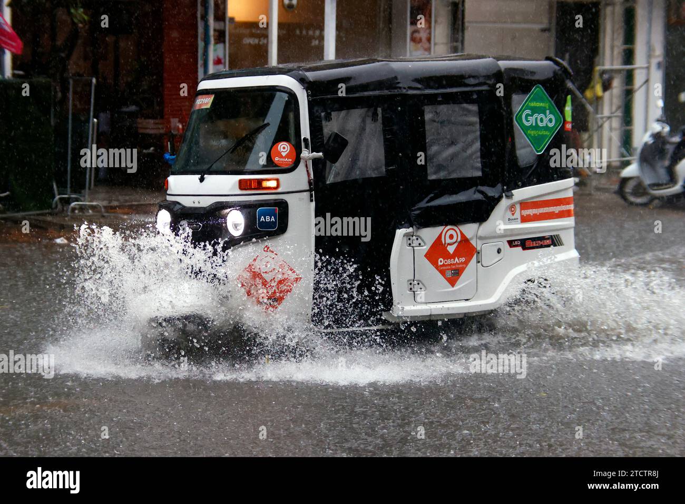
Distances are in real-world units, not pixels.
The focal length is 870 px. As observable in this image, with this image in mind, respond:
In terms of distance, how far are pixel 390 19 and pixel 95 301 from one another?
12.7 meters

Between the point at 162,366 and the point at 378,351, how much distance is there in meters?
1.63

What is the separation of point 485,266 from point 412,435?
230 centimetres

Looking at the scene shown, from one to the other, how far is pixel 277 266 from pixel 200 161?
106 centimetres

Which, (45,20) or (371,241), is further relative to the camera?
(45,20)

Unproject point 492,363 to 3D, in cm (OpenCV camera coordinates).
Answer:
(111, 82, 641)

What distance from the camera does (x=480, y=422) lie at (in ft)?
16.9

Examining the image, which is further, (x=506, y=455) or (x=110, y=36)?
(x=110, y=36)

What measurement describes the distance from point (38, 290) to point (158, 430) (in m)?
4.42

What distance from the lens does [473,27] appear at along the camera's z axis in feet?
64.4

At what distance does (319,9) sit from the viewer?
58.9ft

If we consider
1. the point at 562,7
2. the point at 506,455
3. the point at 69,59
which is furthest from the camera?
the point at 562,7

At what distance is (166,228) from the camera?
6574 mm

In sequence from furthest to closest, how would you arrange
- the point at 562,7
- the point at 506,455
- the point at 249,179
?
the point at 562,7 → the point at 249,179 → the point at 506,455

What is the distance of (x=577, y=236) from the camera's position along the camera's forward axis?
500 inches

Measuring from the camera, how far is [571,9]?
20578 millimetres

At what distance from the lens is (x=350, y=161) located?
6477 mm

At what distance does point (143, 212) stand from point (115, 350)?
794 centimetres

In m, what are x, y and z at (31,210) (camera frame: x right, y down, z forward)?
(-4.82, -0.65, 13.50)

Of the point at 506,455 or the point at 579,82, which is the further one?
the point at 579,82

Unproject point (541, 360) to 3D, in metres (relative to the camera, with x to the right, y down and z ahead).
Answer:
(1.51, 0.82, 6.57)

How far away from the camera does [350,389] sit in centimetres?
572

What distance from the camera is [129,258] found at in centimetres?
662
